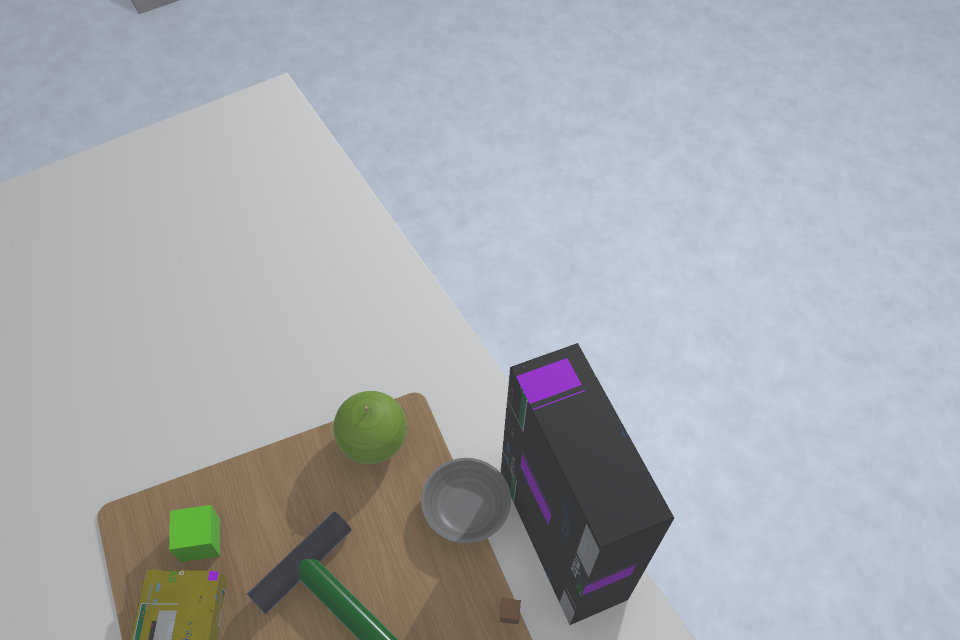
the point at (231, 68) depth value (meters) ... 2.530
the hammer at (319, 581) depth value (meters) ... 0.838
the bowl at (466, 500) depth value (meters) ... 0.906
the box at (579, 483) depth value (meters) ... 0.685
the point at (244, 251) depth value (meters) ... 1.080
the point at (850, 253) depth value (meters) ... 2.210
the point at (437, 198) distance to camera (meters) ... 2.283
farther object (the block at (194, 533) | the point at (834, 212)) ... point at (834, 212)
